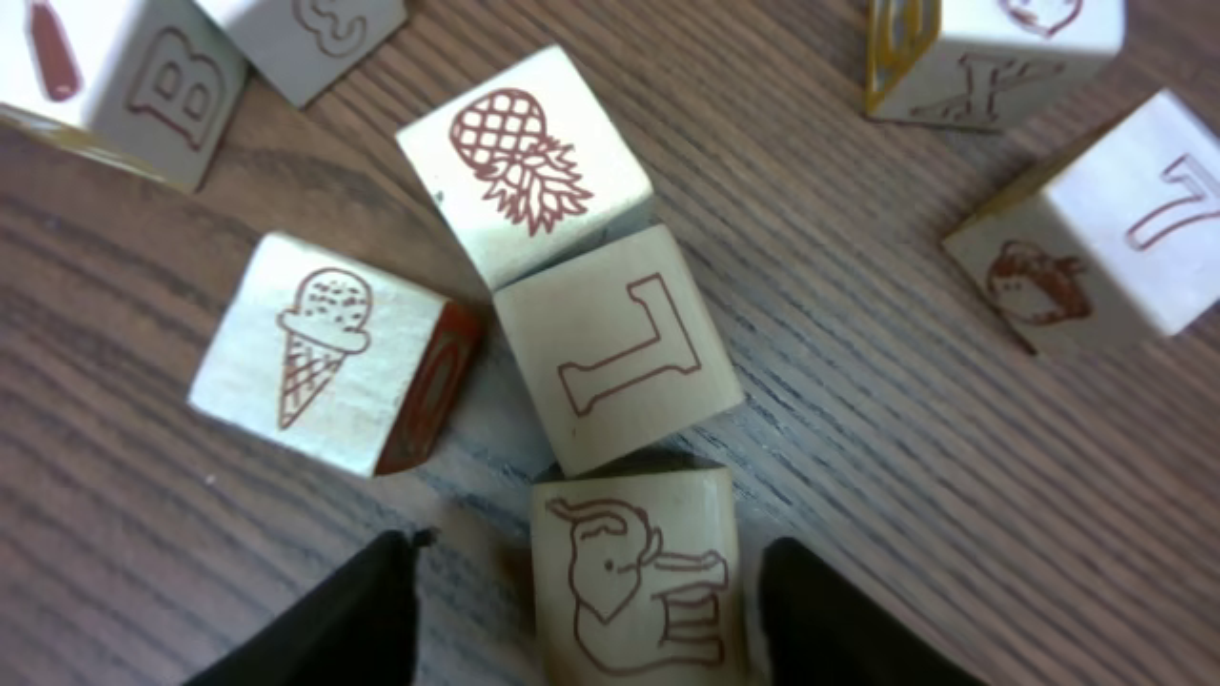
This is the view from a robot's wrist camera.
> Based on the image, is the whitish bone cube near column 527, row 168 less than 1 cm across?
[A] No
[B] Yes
A
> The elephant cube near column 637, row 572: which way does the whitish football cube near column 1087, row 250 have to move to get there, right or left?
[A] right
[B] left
B
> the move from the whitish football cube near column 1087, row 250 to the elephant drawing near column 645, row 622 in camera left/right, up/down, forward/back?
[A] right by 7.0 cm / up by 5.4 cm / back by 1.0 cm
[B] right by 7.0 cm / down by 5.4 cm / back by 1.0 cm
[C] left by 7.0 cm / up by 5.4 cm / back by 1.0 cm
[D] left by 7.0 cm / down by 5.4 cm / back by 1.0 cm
D
